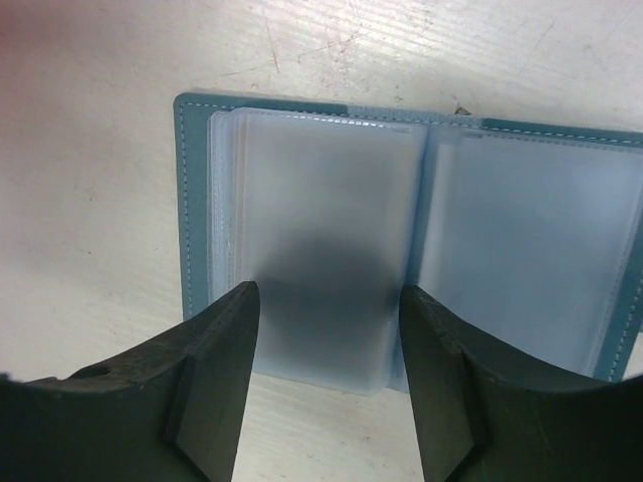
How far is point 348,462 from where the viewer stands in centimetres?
19.1

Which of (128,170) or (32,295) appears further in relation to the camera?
(32,295)

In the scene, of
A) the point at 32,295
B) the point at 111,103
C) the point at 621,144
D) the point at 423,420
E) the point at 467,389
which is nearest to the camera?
the point at 467,389

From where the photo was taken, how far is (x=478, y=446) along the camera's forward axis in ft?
0.22

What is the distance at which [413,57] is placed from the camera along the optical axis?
135 millimetres

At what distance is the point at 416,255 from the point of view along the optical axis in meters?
0.15

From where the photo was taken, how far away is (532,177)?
0.13 meters

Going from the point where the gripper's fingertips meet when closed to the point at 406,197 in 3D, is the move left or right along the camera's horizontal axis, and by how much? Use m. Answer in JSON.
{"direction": "right", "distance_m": 0.025}

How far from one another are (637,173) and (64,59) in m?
0.19

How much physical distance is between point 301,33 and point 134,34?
57 millimetres

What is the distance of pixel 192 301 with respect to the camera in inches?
6.89

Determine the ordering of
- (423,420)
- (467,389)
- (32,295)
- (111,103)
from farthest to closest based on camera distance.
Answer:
1. (32,295)
2. (111,103)
3. (423,420)
4. (467,389)

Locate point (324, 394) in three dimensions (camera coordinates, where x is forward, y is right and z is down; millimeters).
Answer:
(181, 1, 64)

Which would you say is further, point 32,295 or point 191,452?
point 32,295

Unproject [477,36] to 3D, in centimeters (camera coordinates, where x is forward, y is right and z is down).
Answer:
(13.0, 4.8, -6.2)

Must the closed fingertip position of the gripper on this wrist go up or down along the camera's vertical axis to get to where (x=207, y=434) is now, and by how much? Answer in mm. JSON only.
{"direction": "down", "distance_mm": 21}

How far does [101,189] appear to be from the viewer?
0.17 metres

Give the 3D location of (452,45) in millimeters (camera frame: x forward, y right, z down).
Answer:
(132, 40, -60)

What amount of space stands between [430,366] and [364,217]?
0.06 metres

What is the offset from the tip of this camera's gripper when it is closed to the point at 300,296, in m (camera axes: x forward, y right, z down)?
(0.006, -0.009, 0.002)

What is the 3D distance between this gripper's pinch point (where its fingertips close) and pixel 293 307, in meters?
0.02

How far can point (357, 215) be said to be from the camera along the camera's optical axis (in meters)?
0.14

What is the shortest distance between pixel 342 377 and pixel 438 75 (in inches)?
4.35

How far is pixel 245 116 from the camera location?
138 mm

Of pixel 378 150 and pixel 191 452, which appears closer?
pixel 191 452

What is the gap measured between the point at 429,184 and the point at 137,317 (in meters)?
0.13

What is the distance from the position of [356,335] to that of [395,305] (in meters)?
0.02
